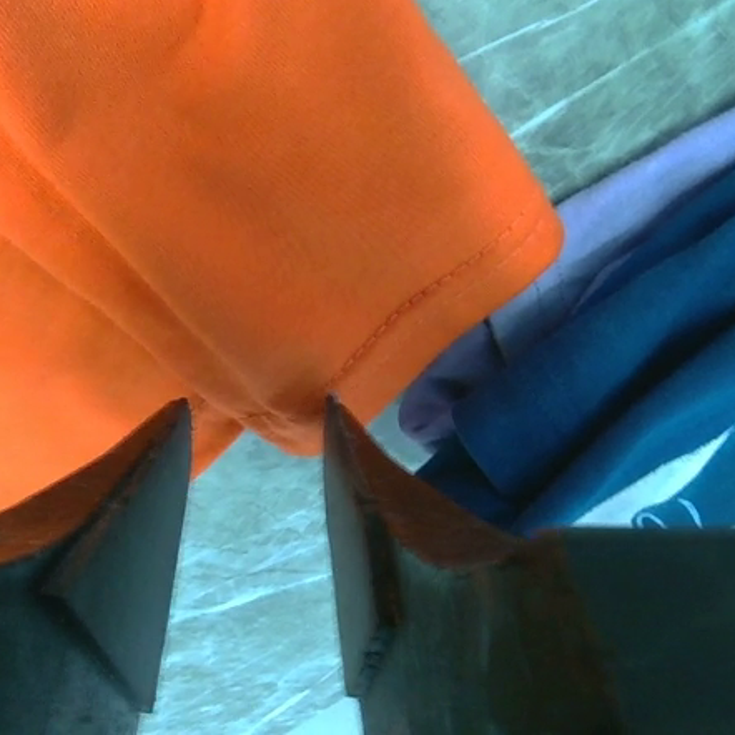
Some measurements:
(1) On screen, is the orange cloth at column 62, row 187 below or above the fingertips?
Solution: above
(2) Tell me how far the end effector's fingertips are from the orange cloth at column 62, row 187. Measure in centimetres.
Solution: 6.7
